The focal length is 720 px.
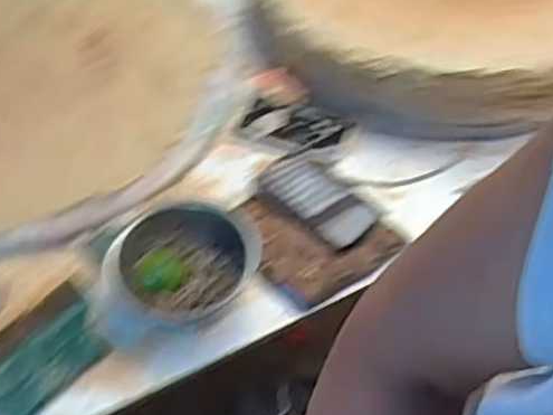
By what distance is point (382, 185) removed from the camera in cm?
95.4

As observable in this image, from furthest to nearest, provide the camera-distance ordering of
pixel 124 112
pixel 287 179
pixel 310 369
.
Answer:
pixel 310 369 → pixel 124 112 → pixel 287 179

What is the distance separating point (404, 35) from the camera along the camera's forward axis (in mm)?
1049

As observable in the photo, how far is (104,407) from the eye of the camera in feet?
2.524

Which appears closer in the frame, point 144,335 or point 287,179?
point 144,335

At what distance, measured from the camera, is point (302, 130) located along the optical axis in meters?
1.008

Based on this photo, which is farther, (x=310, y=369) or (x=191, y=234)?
(x=310, y=369)

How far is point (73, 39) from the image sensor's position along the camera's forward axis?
115.8 cm

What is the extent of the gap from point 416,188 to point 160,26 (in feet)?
1.680

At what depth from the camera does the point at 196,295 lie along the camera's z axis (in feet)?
2.752

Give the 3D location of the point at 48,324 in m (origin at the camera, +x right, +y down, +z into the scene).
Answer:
(-0.260, 0.134, 0.838)

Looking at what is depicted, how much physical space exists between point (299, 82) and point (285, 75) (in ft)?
0.090

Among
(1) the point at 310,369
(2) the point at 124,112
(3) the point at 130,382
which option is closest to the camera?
(3) the point at 130,382

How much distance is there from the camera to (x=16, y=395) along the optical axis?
2.577ft

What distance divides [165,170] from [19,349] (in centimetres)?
28.7

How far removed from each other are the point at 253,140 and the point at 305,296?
0.869 ft

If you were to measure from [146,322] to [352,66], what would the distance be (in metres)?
0.422

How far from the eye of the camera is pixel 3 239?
0.907 m

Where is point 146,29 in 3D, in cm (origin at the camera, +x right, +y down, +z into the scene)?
(-20.9, -28.7, 115.9)

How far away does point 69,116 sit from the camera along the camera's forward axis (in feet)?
3.539

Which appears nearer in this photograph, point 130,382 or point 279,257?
point 130,382

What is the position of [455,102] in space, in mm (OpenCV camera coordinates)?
(238, -140, 955)

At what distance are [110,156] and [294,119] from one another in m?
0.290
